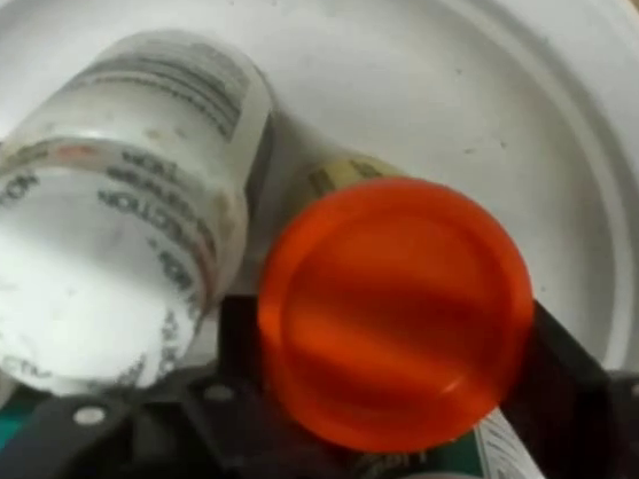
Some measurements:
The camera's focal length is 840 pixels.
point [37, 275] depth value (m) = 0.119
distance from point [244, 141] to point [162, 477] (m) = 0.066
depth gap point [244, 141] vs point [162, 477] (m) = 0.042
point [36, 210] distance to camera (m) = 0.116
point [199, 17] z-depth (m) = 0.184
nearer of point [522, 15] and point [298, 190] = point [522, 15]
